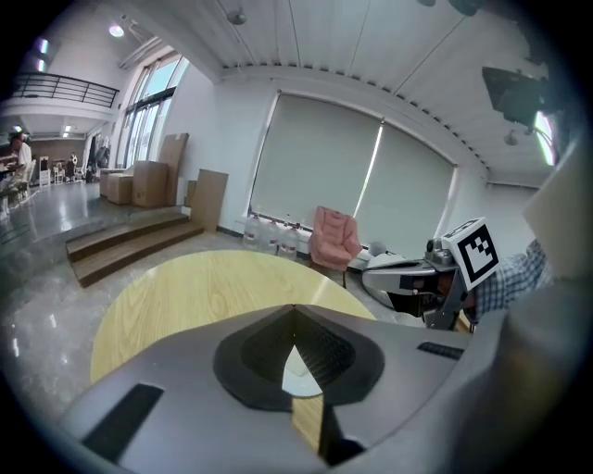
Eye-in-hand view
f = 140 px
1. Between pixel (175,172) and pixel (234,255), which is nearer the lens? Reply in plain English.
In the comparison between pixel (234,255) and pixel (175,172), the closer to the camera is pixel (234,255).
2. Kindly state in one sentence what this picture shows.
The picture shows a wide-angle view from a gripper above a round wooden-topped table in a large, bright room, with a second handheld gripper device to the right.
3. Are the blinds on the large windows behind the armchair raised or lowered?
The blinds are lowered.
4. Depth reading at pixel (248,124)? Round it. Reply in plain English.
From where the picture was taken, pixel (248,124) is about 1.7 m away.
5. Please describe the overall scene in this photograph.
The photograph shows a spacious indoor area with white walls, a glossy grey floor and a round wooden-topped table beneath a grey gripper. Beyond the table there are large windows with their blinds lowered, an upholstered armchair and several large clear bottles, while cardboard boxes and panels stand to the left. On the right, an arm in a checked sleeve is beside another gripper device bearing a black-and-white square marker.
